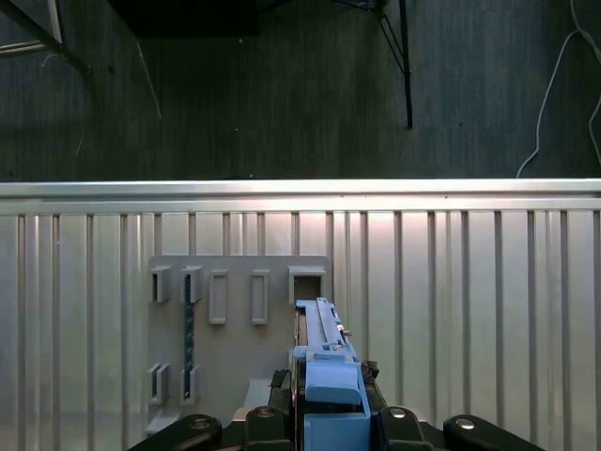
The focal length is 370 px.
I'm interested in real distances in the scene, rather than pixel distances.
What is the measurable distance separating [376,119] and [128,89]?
2.775 feet

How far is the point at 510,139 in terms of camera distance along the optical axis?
4.162ft

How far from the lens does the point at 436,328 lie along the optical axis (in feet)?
1.416

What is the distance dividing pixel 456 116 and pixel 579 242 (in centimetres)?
94.4

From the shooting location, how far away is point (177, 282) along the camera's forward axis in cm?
41.7

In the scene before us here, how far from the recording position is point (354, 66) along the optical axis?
1.257m

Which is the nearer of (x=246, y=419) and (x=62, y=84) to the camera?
(x=246, y=419)

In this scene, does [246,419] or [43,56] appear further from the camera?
[43,56]

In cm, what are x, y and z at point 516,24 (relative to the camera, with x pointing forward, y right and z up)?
(127.8, 75.3, 71.3)

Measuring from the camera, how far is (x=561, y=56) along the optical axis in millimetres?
1283

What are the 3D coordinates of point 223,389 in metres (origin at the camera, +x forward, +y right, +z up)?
(0.418, -0.088, -0.180)

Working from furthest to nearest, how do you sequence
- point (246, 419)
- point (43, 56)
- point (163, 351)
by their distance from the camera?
point (43, 56)
point (163, 351)
point (246, 419)

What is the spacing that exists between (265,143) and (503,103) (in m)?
0.833

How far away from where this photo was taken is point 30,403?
422 millimetres

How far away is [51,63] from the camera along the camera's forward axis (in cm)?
124.3

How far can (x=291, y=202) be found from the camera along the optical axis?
430 mm

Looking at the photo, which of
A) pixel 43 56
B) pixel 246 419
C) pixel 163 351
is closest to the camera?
pixel 246 419

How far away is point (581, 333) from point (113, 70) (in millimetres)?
1428

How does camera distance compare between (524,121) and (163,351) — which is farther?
(524,121)

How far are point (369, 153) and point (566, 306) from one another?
89.4 centimetres

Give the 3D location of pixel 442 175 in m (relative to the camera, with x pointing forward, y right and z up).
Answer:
(1.259, 0.483, 0.186)

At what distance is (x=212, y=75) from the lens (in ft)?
4.108

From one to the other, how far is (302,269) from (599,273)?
353mm
